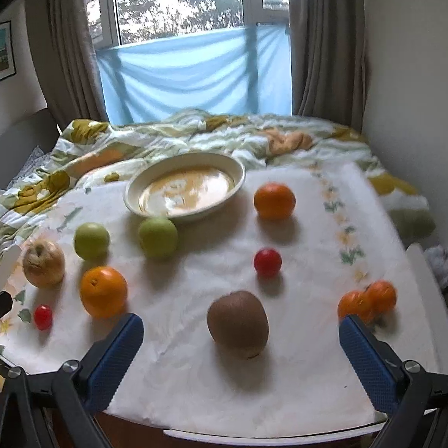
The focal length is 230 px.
the kiwi depth estimate: 18.7 cm.
the kiwi physical width: 5.1 cm.
